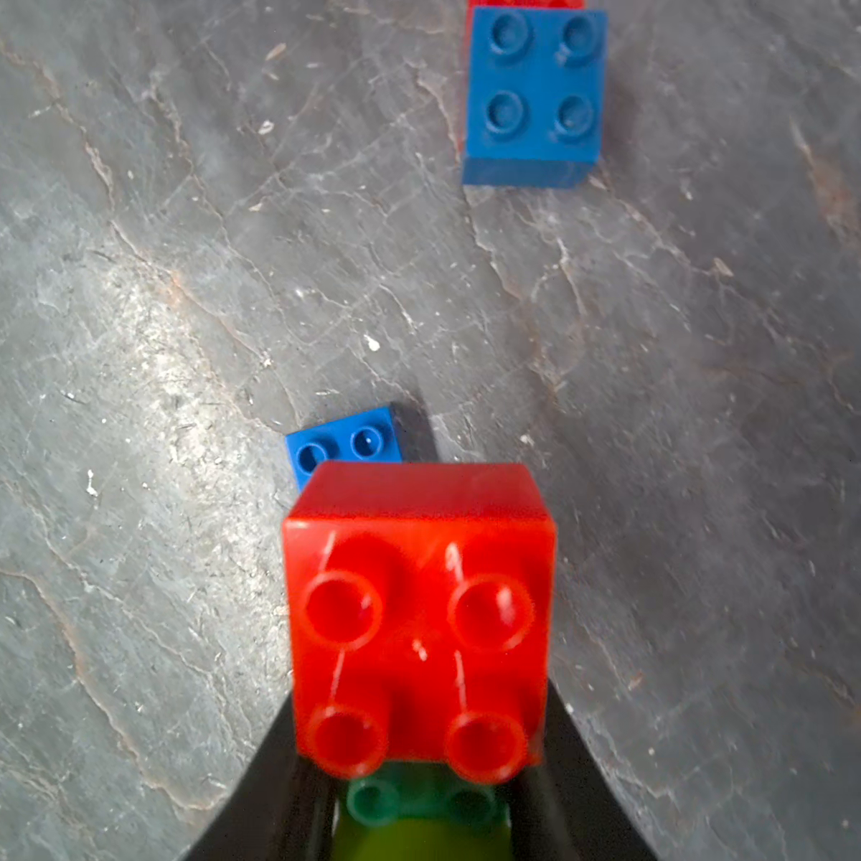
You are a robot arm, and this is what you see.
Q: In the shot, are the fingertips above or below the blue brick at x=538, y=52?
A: The fingertips appear below the blue brick at x=538, y=52 in the shot.
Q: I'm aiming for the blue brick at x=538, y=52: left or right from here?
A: Right, I think.
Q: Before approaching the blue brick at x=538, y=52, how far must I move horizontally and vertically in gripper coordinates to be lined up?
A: It's 2.8 centimeters right and 10.9 centimeters up in the gripper's frame.
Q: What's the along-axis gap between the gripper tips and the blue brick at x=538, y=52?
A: Approx. 7.4 centimeters.
